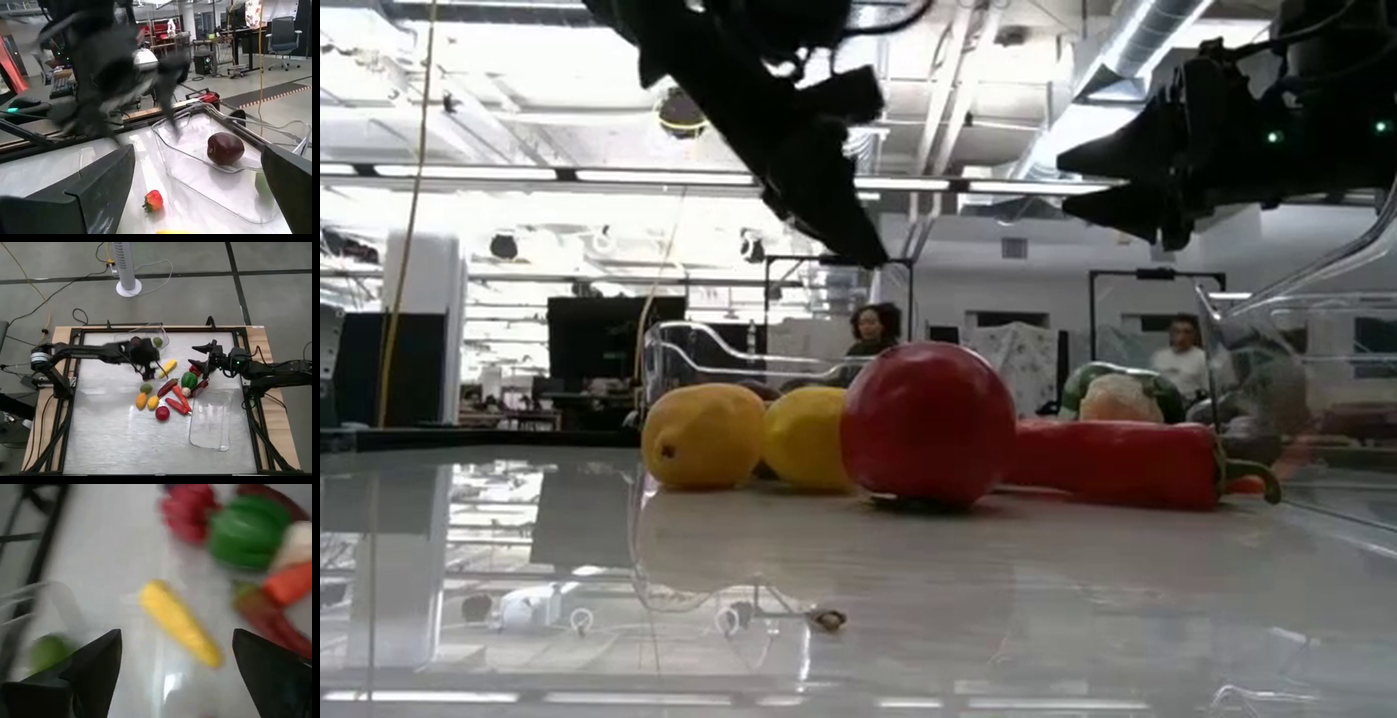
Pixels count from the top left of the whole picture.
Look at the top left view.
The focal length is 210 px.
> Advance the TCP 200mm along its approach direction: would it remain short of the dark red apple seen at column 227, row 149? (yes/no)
yes
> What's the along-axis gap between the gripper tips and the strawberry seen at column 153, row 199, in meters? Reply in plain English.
The along-axis distance from the fingertips to the strawberry seen at column 153, row 199 works out to 0.183m.
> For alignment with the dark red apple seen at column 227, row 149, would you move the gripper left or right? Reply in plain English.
To line up with the dark red apple seen at column 227, row 149, the gripper must shift right.
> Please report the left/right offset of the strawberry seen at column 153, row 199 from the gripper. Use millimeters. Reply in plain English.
The lateral move that lines the hand up with the strawberry seen at column 153, row 199 is 52mm left.
